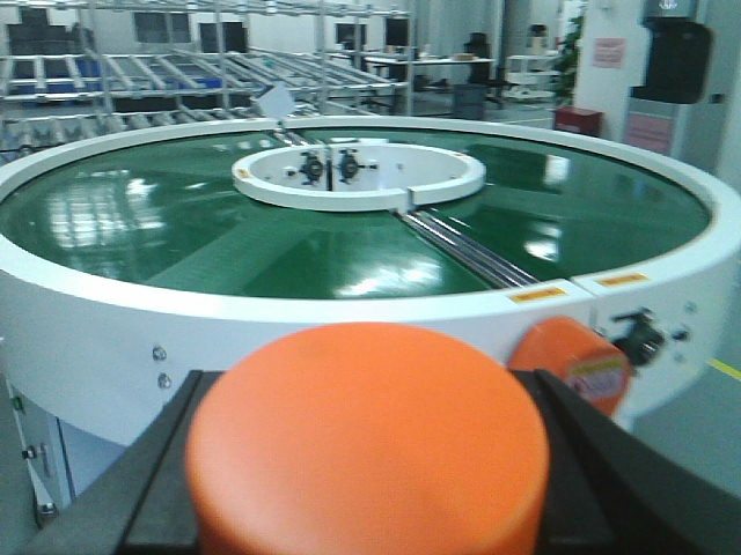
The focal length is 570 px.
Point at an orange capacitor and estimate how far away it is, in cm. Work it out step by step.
Pixel: (368, 434)
Opposite edges: (188, 439), (547, 439)
Size in the image = 547 - 188 = 359 px
Actual size ≈ 5.3 cm
Distance = focal length · actual size / size in the image = 570 · 5.3 / 359 = 8.4 cm
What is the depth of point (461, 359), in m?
0.099
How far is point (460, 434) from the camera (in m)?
0.083
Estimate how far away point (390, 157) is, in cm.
167.6
